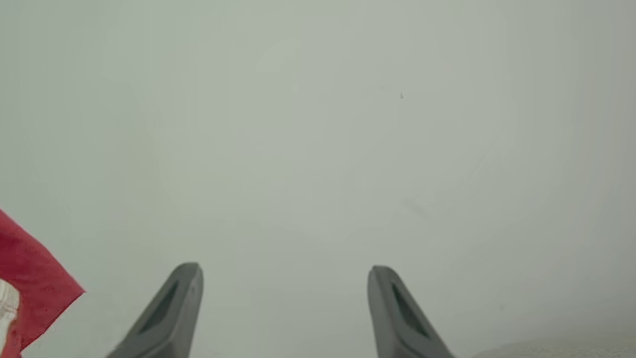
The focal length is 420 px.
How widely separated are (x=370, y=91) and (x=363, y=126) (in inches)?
1.91

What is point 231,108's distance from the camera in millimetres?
635

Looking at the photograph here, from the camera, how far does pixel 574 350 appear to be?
39.3cm

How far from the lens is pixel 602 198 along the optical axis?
634 mm

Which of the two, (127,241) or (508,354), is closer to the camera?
(508,354)

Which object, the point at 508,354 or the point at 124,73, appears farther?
the point at 124,73

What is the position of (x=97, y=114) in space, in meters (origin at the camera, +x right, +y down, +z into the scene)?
(-0.342, -0.101, 0.643)

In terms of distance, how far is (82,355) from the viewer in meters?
0.72

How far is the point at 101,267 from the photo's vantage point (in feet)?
2.25

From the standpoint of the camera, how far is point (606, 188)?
0.63 metres

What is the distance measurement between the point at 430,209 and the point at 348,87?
0.711 ft

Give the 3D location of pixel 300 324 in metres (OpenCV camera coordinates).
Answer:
(-0.033, 0.249, 0.689)

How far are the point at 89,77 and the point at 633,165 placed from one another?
2.633 feet

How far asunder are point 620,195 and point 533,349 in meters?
0.34

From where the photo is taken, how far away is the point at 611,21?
0.59 meters

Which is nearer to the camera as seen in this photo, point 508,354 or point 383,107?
point 508,354

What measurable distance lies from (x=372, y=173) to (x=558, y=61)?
284mm

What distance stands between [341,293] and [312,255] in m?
0.08

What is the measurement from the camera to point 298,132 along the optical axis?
2.090 ft

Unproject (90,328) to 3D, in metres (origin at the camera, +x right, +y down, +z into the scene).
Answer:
(-0.422, 0.271, 0.706)

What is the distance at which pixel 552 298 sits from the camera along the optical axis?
0.66 meters
